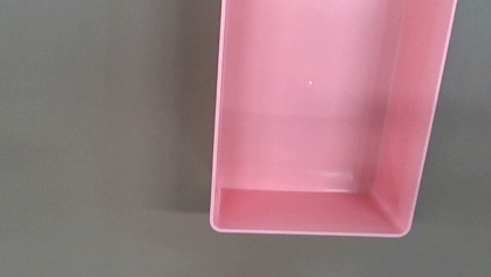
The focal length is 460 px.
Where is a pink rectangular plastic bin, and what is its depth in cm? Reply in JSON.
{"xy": [335, 38], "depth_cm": 56.5}
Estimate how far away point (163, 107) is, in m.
0.585
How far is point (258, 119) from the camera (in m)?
0.593
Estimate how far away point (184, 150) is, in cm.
60.4
